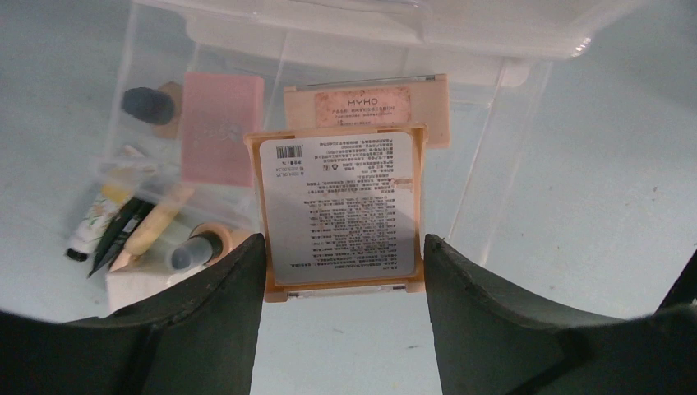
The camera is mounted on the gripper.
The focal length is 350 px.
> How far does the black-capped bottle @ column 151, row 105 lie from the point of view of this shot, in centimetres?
Approximately 23.5cm.
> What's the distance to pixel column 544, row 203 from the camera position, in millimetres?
It's 307mm away.
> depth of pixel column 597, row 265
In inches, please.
12.1in.
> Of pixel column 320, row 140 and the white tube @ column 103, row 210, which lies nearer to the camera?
That would be pixel column 320, row 140.
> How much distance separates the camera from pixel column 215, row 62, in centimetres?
It's about 31.5cm away.
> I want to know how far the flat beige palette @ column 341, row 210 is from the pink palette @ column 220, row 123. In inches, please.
5.3in
